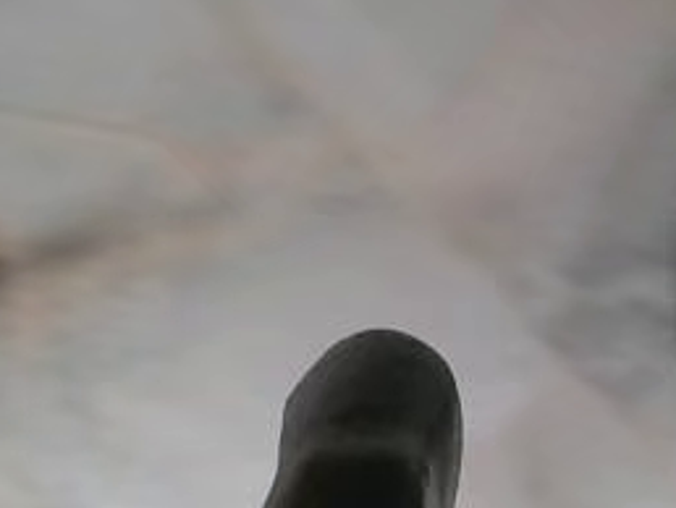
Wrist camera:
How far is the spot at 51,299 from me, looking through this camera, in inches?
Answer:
About 25.5 inches.
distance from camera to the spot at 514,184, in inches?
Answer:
About 22.7 inches.
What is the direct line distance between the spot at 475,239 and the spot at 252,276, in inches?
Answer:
About 5.0 inches.
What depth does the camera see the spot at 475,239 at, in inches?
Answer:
About 23.0 inches.
